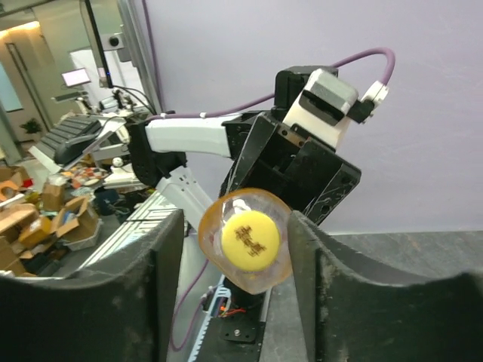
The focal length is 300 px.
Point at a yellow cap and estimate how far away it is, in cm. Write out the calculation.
Pixel: (250, 235)
Edge pixels: (250, 210), (250, 271)
Span in the image = 271 - 210 = 61 px
Physical span ≈ 2.9 cm
Depth = focal length · physical span / span in the image = 300 · 2.9 / 61 = 14.3 cm
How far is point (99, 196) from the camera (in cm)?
293.2
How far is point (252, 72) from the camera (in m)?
0.72
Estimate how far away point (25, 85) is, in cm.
467.9
